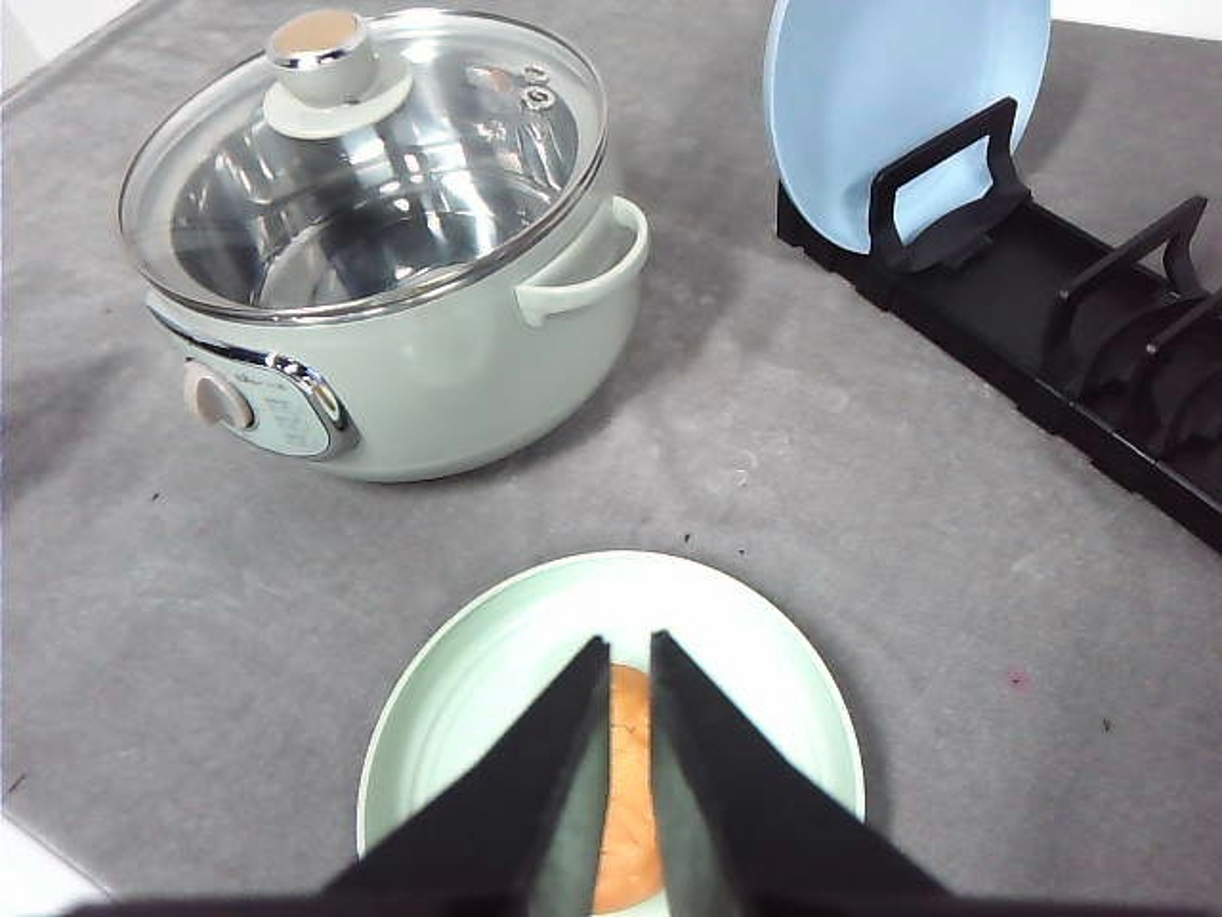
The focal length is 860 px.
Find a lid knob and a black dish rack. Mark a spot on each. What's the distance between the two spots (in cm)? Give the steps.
Lid knob: at (319, 52), depth: about 37.7 cm
Black dish rack: at (1100, 344), depth: about 44.6 cm
Offset in the image plane: about 39.4 cm
Depth offset = 44.6 - 37.7 = 6.9 cm
Total distance = sqrt(offset in the image plane^2 + depth offset^2) = sqrt(39.4^2 + 6.9^2) = 40.0 cm
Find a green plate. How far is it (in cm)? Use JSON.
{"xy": [510, 640], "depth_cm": 39.4}
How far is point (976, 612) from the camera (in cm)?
39.2
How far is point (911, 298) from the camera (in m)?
0.487
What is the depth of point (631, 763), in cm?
31.7
